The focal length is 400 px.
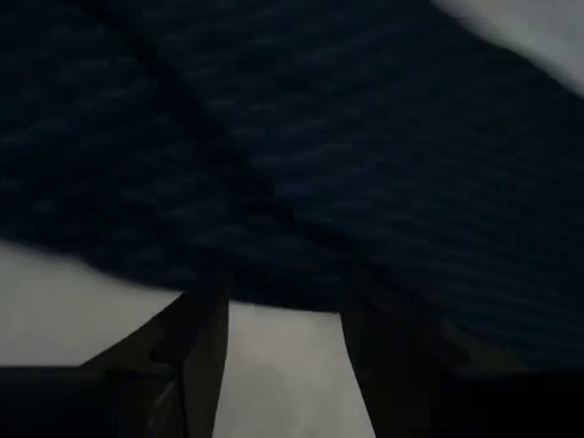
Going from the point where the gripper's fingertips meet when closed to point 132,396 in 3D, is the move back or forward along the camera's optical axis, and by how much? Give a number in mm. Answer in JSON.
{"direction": "back", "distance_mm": 69}

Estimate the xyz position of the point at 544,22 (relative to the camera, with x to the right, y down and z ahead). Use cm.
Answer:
(20.8, -16.3, 34.5)

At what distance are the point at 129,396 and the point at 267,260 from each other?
15.2 centimetres

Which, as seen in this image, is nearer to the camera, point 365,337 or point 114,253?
point 365,337

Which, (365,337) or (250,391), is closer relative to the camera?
(365,337)

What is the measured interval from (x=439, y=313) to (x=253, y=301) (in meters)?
0.098

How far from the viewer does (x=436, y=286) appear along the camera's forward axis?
21.7cm

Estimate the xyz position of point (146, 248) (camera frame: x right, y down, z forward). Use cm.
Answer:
(-7.0, 1.4, 18.4)

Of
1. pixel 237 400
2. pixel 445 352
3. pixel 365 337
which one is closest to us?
pixel 445 352

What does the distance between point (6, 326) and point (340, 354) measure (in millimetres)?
157

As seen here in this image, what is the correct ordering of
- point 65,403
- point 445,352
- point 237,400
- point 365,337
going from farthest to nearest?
point 237,400 → point 365,337 → point 445,352 → point 65,403

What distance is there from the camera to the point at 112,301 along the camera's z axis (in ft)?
0.588

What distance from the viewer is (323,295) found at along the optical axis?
0.650 feet

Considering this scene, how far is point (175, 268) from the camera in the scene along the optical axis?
0.185 meters

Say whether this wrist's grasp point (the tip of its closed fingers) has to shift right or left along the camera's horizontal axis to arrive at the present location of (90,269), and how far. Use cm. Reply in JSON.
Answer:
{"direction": "left", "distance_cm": 9.7}

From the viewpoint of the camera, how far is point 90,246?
0.587 feet

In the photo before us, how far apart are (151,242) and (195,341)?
13.0 cm

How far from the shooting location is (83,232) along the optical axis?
18.0cm

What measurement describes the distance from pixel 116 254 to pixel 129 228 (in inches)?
0.56

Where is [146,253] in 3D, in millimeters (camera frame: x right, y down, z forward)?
(-70, 17, 183)

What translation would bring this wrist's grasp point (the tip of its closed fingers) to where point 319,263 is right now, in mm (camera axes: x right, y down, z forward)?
(13, 2, 89)

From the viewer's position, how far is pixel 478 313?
0.222 meters

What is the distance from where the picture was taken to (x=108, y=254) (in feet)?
0.590

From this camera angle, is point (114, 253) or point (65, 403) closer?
point (65, 403)

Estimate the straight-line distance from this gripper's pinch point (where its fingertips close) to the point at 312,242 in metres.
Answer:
0.093

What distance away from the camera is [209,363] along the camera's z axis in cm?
7.8
